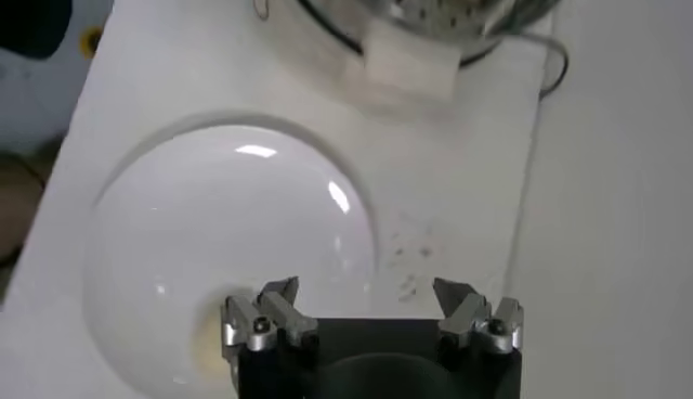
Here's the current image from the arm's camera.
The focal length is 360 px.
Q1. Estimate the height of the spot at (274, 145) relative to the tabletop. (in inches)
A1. 0.9 inches

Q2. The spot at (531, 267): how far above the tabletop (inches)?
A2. 1.2 inches

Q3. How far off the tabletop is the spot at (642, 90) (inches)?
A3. 5.9 inches

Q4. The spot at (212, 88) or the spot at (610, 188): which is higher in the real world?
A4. the spot at (610, 188)

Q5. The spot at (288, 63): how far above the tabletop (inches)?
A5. 0.0 inches

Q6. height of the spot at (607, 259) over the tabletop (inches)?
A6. 5.5 inches

